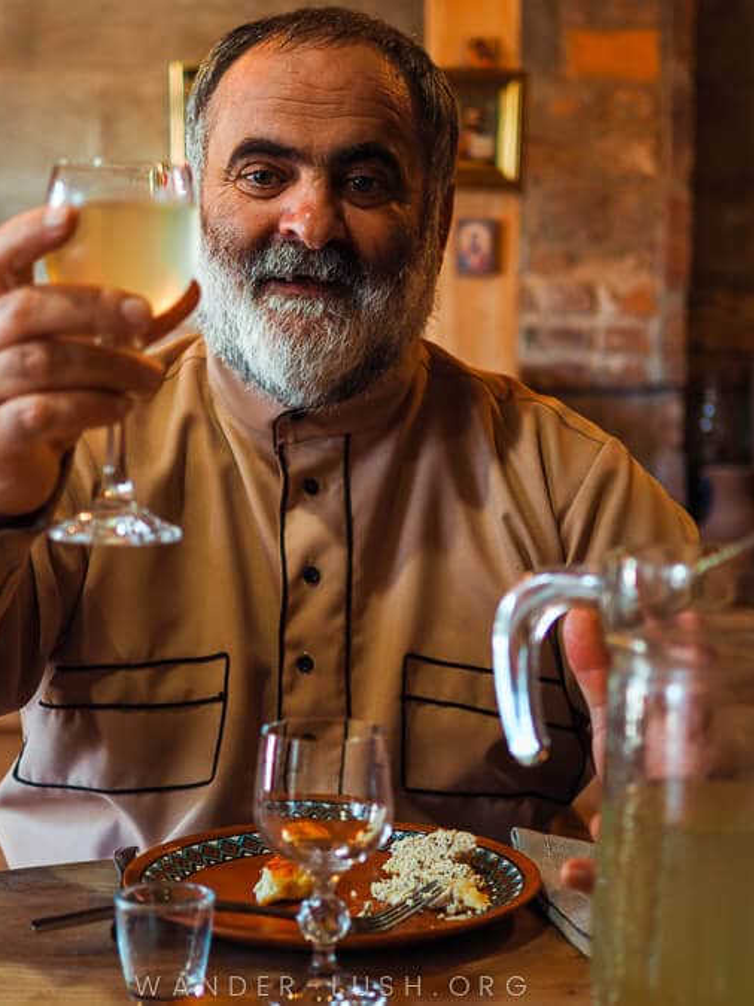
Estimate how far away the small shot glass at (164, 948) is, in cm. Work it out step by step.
Opposite edges: (164, 881), (164, 1001)
True span: about 7.2 cm
Apparent span = 1001 - 881 = 120 px
Focal length: about 1350 px
Distance = focal length * true span / apparent span = 1350 * 7.2 / 120 = 81.0 cm
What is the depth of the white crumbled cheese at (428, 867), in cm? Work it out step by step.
Opposite edges: (370, 888), (486, 888)
True span: about 8.4 cm
Apparent span = 486 - 370 = 116 px
Distance = focal length * true span / apparent span = 1350 * 8.4 / 116 = 97.8 cm
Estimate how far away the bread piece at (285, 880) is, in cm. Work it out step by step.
Opposite edges: (253, 887), (312, 887)
True span: about 4.1 cm
Apparent span = 312 - 253 = 59 px
Distance = focal length * true span / apparent span = 1350 * 4.1 / 59 = 93.8 cm
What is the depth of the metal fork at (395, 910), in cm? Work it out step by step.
Opposite edges: (351, 933), (445, 889)
True span: about 6.9 cm
Apparent span = sqrt((445 - 351)^2 + (933 - 889)^2) = 104 px
Distance = focal length * true span / apparent span = 1350 * 6.9 / 104 = 89.6 cm
